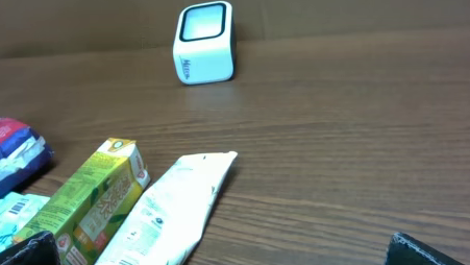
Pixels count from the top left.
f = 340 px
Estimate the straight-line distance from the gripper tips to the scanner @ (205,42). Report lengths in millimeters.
440 mm

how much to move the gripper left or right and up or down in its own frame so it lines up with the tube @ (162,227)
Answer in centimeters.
left by 5.0 cm, then down by 12.4 cm

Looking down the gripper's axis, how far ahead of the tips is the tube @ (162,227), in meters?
0.151 m

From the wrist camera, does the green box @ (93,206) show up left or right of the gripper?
left

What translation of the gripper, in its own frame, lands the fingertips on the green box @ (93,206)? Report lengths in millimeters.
left by 113 mm, then down by 115 mm, then forward by 168 mm

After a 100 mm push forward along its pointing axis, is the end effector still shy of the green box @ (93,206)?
yep

